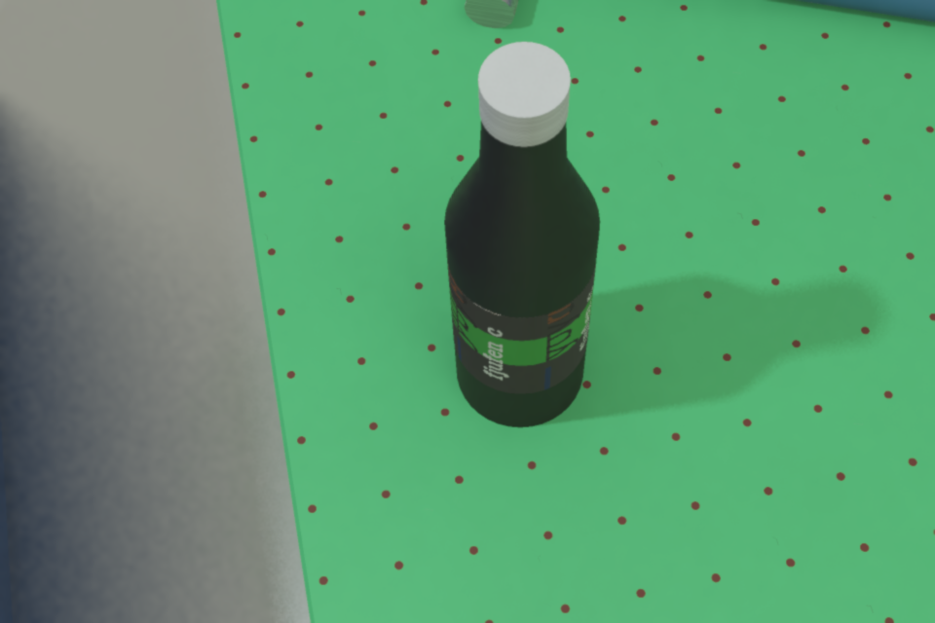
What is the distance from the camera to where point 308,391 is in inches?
26.48

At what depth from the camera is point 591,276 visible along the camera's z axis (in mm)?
566

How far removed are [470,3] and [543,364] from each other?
237mm

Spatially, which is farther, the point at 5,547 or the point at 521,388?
the point at 5,547

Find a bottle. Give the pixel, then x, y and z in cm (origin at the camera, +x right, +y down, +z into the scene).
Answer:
(521, 246), at (2.0, -2.4, 52.3)

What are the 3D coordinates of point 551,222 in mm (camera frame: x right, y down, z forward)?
(30, -32, 518)

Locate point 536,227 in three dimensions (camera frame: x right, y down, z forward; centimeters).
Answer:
(2.5, -3.0, 51.7)

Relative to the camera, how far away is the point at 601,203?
714mm

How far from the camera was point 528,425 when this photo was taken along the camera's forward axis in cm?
66.0

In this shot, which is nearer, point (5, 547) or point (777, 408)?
point (777, 408)

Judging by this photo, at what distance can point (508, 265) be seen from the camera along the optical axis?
1.738 ft

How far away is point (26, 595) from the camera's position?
4.171 feet

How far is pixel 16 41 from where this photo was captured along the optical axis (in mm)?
1543

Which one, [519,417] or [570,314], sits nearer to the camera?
[570,314]

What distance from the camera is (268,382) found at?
1.357 m

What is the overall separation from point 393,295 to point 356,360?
0.038 meters

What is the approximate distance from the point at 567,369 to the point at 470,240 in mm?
111

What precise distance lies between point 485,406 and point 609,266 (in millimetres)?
101
